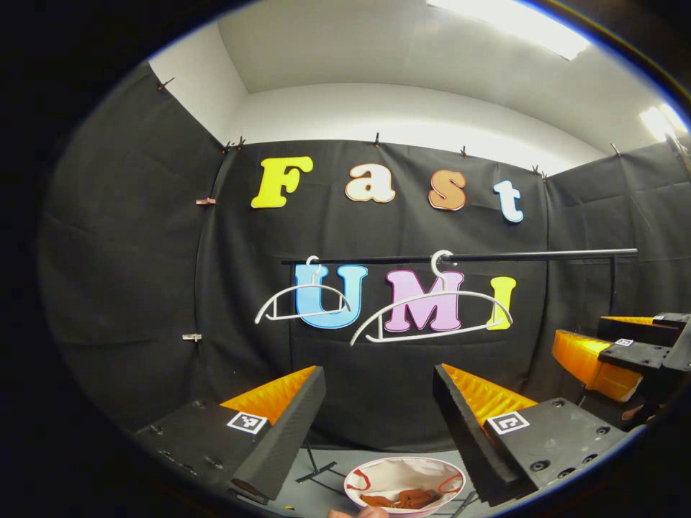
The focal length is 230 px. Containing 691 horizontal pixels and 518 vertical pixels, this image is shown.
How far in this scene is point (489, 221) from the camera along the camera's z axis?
0.995 m

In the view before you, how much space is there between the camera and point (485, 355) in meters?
0.865

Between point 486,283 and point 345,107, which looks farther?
point 345,107

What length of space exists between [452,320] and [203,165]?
1.471m

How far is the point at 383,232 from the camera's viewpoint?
1018 mm

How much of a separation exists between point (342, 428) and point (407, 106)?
219.9 centimetres

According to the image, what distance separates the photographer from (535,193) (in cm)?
98.4

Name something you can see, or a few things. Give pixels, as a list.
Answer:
- pale round laundry hamper (401, 473)
- black rail (495, 257)

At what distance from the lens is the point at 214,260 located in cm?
98.0

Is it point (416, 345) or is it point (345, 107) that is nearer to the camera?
point (416, 345)

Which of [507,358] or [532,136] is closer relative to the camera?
[507,358]

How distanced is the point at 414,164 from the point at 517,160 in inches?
31.39

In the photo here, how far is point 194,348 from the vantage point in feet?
2.740

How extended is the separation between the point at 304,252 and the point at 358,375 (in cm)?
65.7

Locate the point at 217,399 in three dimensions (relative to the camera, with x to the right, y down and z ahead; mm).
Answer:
(-715, 810, 842)

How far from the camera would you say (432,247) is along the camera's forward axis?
0.999 meters

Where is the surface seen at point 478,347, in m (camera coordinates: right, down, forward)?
(0.610, 0.479, 0.872)

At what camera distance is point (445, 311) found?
0.909 meters
